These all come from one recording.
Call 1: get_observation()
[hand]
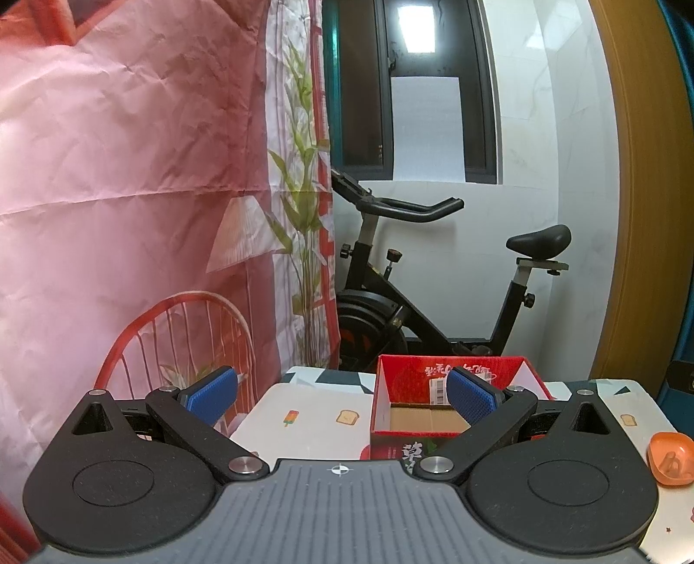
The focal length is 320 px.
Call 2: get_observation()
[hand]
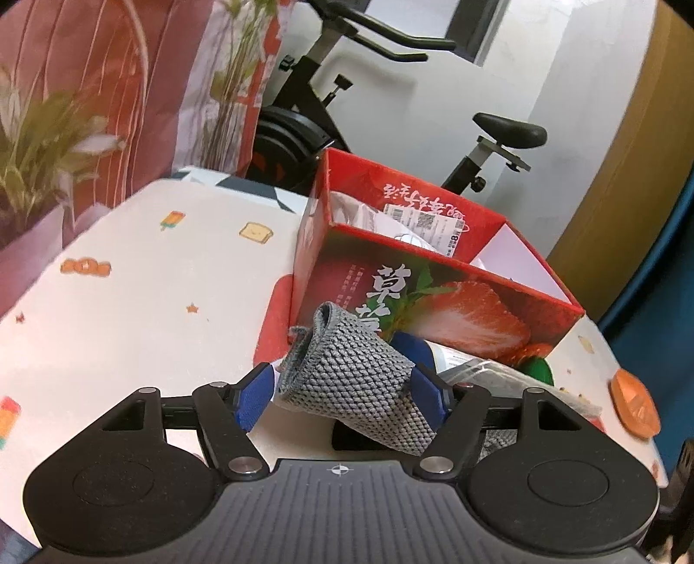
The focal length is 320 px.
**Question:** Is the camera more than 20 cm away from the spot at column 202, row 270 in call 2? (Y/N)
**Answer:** Y

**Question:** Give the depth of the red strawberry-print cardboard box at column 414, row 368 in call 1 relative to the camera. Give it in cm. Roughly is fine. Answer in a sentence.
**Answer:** The range from the camera to the red strawberry-print cardboard box at column 414, row 368 in call 1 is 62 cm.

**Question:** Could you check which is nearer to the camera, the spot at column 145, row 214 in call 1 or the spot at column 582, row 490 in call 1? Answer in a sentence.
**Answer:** Between the spot at column 145, row 214 in call 1 and the spot at column 582, row 490 in call 1, the lens is nearest to the spot at column 582, row 490 in call 1.

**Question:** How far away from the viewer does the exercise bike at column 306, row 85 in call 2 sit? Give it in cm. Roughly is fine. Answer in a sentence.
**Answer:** The camera is separated from the exercise bike at column 306, row 85 in call 2 by 80 cm.

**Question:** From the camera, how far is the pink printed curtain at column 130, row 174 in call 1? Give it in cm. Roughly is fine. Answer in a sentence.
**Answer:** From where the picture was taken, the pink printed curtain at column 130, row 174 in call 1 is about 31 cm away.

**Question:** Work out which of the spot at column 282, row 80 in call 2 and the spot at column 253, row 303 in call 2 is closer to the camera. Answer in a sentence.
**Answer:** When the spot at column 282, row 80 in call 2 and the spot at column 253, row 303 in call 2 are compared by distance to the camera, the closer is the spot at column 253, row 303 in call 2.

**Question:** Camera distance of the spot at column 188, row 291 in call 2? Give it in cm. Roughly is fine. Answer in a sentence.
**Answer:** As far as I can tell, the spot at column 188, row 291 in call 2 is 30 cm from the camera.

